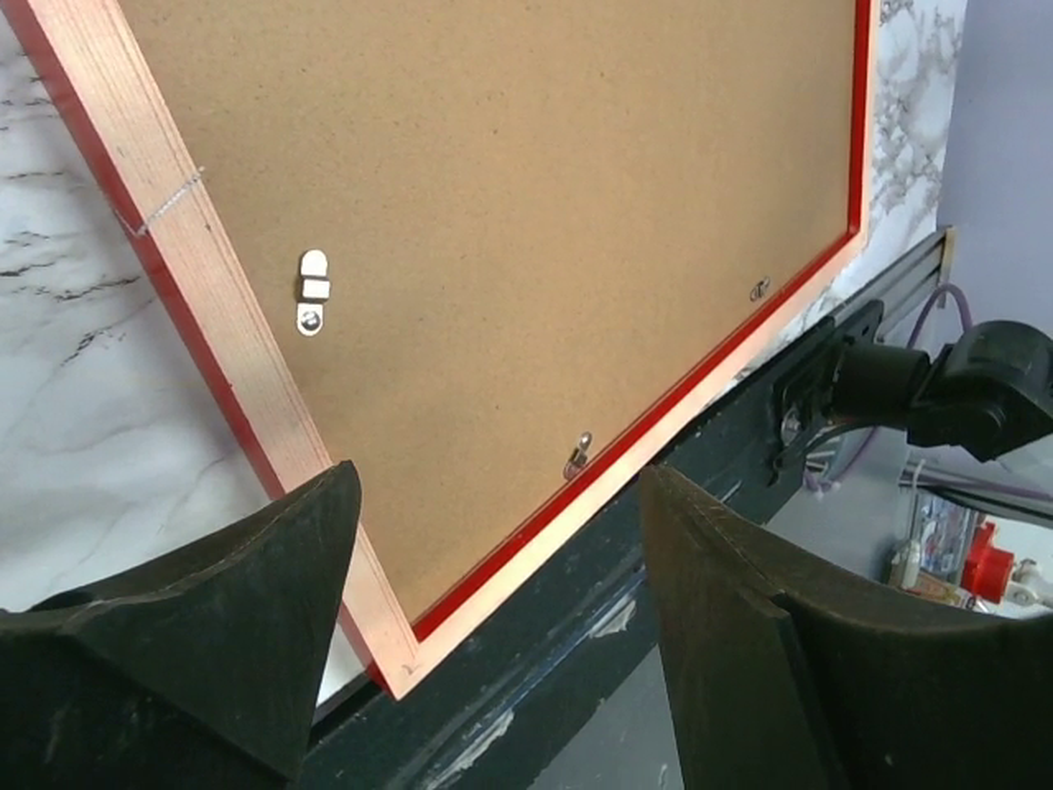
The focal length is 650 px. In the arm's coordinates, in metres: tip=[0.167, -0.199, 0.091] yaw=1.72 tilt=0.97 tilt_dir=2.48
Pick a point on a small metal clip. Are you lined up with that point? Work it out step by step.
Small metal clip: pixel (579, 456)
Where the gripper would land if it went straight down: (346, 423)
Gap right in the image ≈ 0.109 m
Gap up in the image ≈ -0.041 m
Image right, in the arm's axes = (cos(yaw), sin(yaw)) = (cos(1.72), sin(1.72)) = (-0.149, 0.989)
Image up, in the arm's axes = (-sin(yaw), cos(yaw)) = (-0.989, -0.149)
Move = gap right × image right + gap up × image up = 0.109 × (-0.149, 0.989) + (-0.041) × (-0.989, -0.149) = (0.024, 0.114) m
New position = tip + move = (0.167, -0.199) + (0.024, 0.114) = (0.191, -0.085) m
Length of the move = √(0.024² + 0.114²) = 0.116 m
Lined up (within 0.02 m)? 0.116 ≥ 0.02, so no
